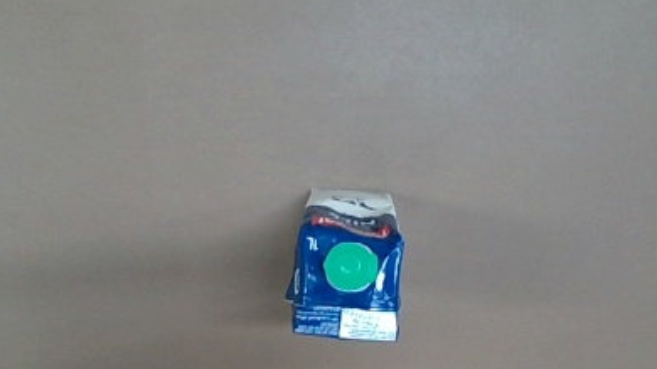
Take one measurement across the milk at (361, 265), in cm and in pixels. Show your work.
Physical size: about 6.9 cm
Edges: (295, 261), (400, 268)
Size in the image = sqrt((400 - 295)^2 + (268 - 261)^2) = 105 px
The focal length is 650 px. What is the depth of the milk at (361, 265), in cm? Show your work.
Distance from the camera = focal length * physical size / size in the image = 650 * 6.9 / 105 = 42.7 cm
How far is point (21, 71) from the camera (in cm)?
58.5
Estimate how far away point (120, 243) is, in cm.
62.2
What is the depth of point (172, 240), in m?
0.62
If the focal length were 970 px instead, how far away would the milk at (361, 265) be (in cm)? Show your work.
Distance from the camera = focal length * physical size / size in the image = 970 * 6.9 / 105 = 63.7 cm
